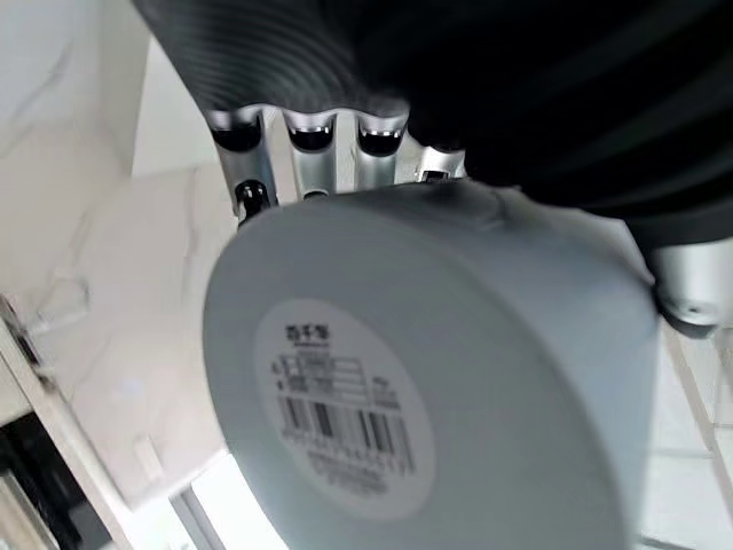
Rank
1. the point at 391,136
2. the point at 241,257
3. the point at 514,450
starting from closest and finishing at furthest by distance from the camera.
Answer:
1. the point at 514,450
2. the point at 241,257
3. the point at 391,136

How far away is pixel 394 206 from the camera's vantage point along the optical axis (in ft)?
0.20

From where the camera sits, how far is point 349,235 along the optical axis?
0.06 m

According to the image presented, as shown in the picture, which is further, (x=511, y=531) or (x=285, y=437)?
(x=285, y=437)

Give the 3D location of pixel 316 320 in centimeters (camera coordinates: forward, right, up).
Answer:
(7.1, -1.1, -0.5)

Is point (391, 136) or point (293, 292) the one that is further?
point (391, 136)

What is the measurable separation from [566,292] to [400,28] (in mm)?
49

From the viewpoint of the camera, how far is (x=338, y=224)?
0.06 m

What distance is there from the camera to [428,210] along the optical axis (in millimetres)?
63

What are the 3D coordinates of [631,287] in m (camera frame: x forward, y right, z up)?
(0.080, 0.057, 0.002)

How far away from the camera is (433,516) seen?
6.9 centimetres

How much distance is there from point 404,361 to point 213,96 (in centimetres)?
7.3

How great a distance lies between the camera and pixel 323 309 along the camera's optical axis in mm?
69

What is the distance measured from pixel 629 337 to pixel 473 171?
4.4cm

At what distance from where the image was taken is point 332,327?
6.9 centimetres

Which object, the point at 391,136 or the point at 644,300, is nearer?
the point at 644,300

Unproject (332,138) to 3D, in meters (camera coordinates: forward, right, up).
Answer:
(0.129, -0.015, 0.057)

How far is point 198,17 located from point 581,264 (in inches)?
3.31

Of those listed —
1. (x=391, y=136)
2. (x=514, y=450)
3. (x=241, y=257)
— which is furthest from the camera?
(x=391, y=136)

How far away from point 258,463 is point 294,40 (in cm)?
9.6

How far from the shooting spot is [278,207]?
7.0 cm

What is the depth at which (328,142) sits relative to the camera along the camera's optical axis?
0.13 m

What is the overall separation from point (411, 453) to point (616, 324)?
0.149 ft
